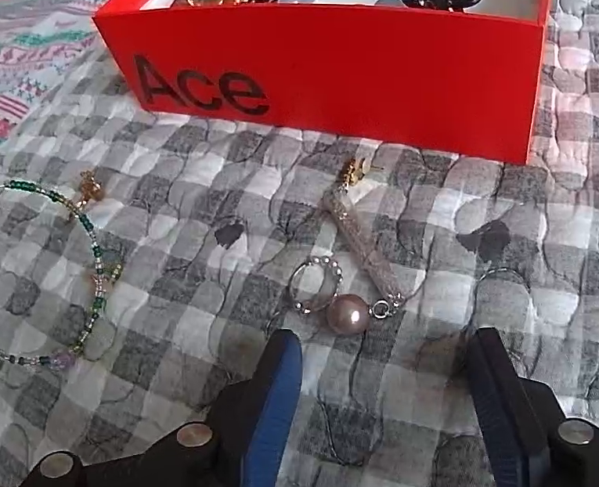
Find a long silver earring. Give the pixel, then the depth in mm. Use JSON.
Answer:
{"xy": [364, 239], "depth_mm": 151}

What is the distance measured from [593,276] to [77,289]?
0.18 metres

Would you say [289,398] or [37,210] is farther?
[37,210]

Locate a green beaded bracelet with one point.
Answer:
(90, 271)

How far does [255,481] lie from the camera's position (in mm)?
78

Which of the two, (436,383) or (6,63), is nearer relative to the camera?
(436,383)

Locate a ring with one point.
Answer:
(344, 306)

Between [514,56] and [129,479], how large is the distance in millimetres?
136

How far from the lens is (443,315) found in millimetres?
130

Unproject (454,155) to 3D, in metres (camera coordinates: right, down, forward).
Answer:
(0.054, -0.031, 0.162)

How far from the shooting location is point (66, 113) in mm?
242

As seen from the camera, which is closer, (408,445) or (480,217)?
(408,445)

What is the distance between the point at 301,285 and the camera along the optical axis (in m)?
0.15

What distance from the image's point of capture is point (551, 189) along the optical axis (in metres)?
0.14

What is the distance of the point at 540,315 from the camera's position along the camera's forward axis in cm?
12.3

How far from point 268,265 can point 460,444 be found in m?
0.08

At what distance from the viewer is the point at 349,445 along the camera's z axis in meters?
0.12

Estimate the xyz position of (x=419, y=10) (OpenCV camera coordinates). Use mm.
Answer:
(31, -64, 119)

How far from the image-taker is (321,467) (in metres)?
0.12

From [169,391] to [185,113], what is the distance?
12.9cm
